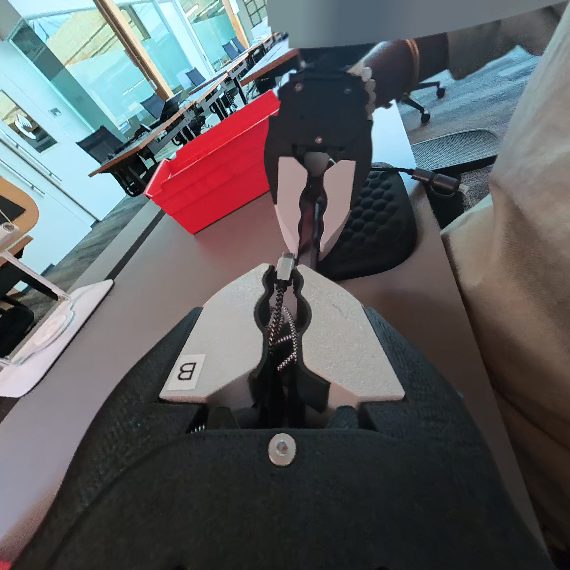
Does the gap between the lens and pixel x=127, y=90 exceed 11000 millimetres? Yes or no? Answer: no
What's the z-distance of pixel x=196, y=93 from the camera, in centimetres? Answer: 322.5 centimetres
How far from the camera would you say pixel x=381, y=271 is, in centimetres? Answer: 21.9 centimetres
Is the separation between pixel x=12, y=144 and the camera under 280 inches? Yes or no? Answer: yes
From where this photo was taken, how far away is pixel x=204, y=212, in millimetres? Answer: 433 millimetres
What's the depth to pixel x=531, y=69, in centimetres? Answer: 152.6 centimetres
